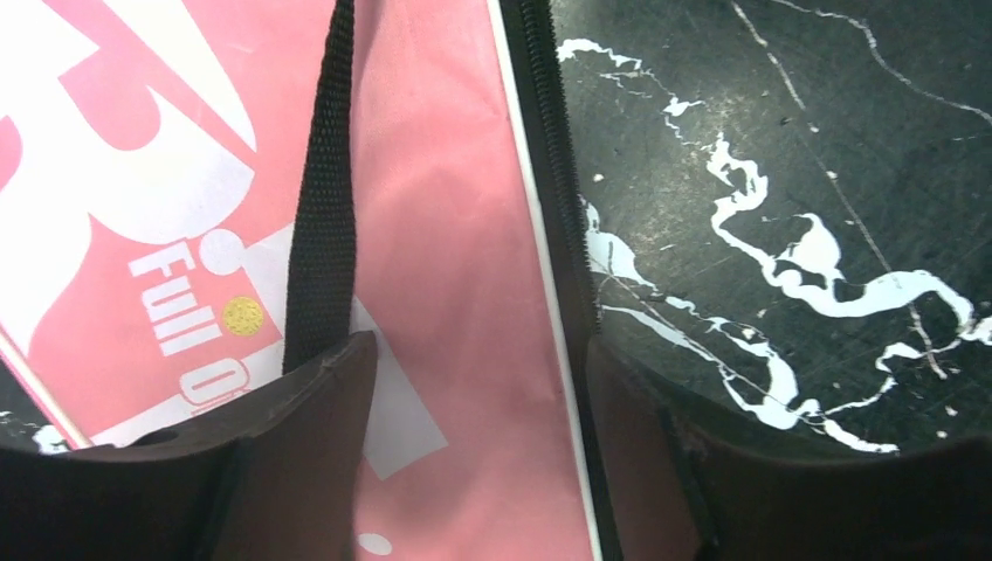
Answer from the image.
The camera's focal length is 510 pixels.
Quick check: fingertips to the black strap located at (322,254), along the approach axis, how far? Answer: 1.3 centimetres
Do you know how far the fingertips are from the pink cover located at (156,92)? Answer: 11.0 centimetres
how far left-right is the black strap located at (322,254) relative to the hand Answer: 4.3 centimetres to the left
